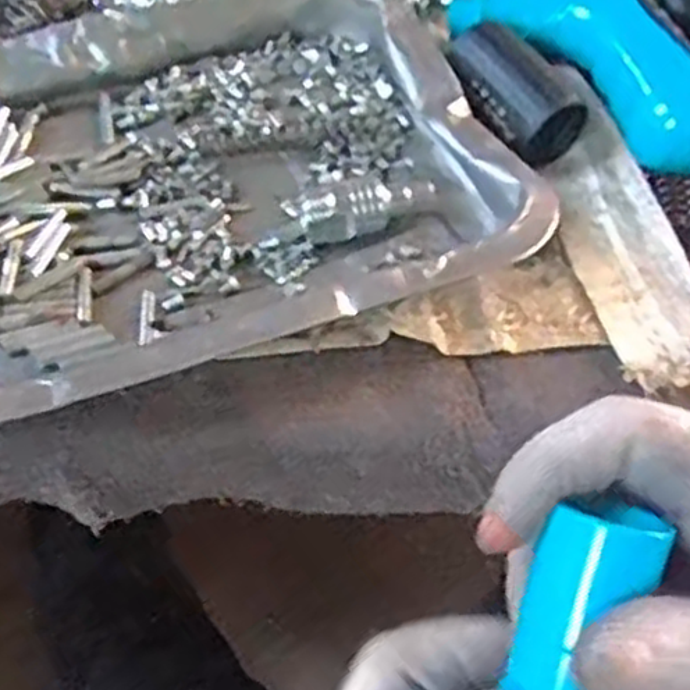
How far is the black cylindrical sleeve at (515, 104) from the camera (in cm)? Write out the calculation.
Edges: (452, 36), (567, 151)
Real span ≈ 6.9 cm
Apparent span = sqrt((567 - 452)^2 + (151 - 36)^2) = 163 px
Focal length ≈ 900 px
Distance from the camera = focal length * real span / apparent span = 900 * 6.9 / 163 = 38.1 cm
